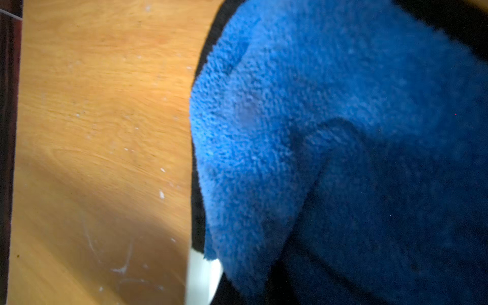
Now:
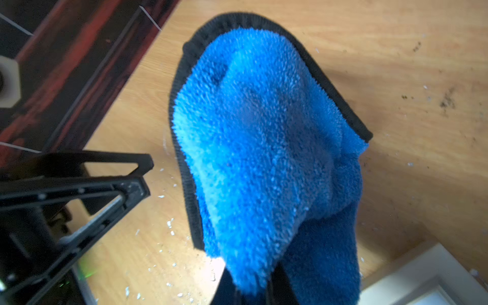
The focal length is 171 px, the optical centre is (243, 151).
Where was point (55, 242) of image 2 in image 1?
out of view
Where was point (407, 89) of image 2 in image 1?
out of view
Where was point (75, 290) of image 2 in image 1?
out of view
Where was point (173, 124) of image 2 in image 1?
moved
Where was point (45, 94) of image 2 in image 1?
out of view
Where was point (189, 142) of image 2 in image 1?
moved
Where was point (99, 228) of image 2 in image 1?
out of view
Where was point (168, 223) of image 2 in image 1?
out of view
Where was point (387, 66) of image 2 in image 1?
out of view
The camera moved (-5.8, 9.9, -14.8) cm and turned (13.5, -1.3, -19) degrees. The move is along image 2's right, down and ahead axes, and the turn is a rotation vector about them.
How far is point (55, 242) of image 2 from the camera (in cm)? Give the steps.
Same point in image 1: out of view, so can't triangulate
Depth ≈ 9.7 cm
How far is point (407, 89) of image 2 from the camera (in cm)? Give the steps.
Same point in image 1: out of view, so can't triangulate
Depth ≈ 20.4 cm
